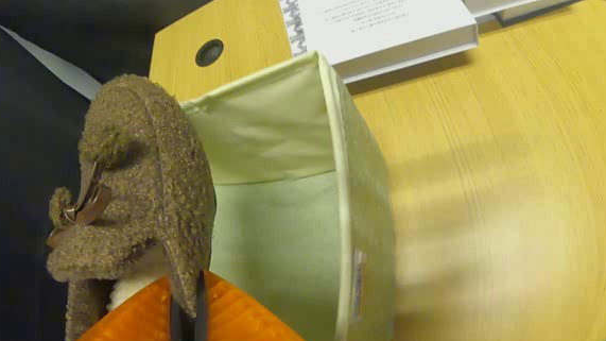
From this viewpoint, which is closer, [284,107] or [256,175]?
[284,107]

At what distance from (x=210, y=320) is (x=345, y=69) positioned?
27.6cm

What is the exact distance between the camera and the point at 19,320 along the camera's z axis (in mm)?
527

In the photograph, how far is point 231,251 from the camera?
34.5 centimetres

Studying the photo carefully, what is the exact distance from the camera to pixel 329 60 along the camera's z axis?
1.015 feet

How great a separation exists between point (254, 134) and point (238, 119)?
0.023 metres

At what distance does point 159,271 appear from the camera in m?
0.127

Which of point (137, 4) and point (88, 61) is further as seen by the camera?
point (88, 61)

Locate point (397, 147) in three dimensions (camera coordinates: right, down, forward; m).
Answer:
(0.091, -0.023, 0.322)

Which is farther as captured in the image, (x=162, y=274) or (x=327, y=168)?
(x=327, y=168)

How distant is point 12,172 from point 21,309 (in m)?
0.380

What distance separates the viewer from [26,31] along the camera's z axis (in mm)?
584

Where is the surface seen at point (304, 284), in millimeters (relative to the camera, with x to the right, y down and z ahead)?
(7, 117, 303)

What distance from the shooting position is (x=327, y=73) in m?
0.183

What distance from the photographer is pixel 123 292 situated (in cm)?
12.4

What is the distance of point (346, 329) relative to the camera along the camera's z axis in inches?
5.24

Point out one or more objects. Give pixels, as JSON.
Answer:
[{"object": "pale green fabric storage box", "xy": [339, 169]}, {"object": "light wooden table", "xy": [519, 201]}, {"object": "brown fuzzy shoe", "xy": [137, 190]}]

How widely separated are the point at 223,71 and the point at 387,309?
1.406 feet
